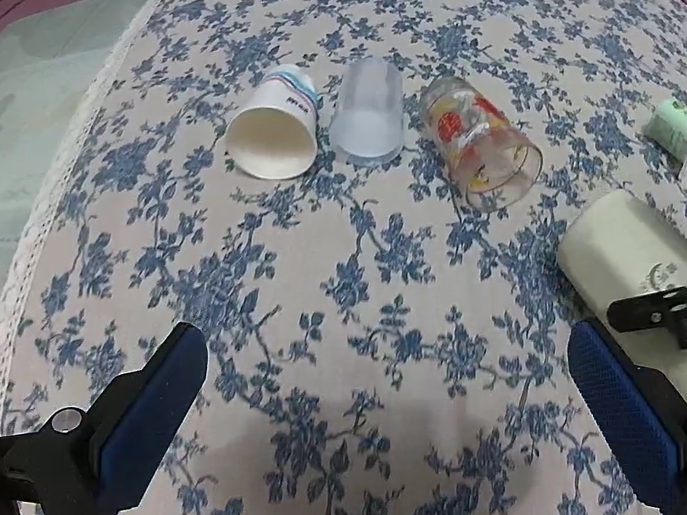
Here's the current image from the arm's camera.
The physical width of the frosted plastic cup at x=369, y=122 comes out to 5 cm.
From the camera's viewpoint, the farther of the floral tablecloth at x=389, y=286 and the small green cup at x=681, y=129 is the small green cup.
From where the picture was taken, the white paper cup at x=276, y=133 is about 33 cm away.
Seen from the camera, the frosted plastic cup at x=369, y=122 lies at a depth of 35 cm.
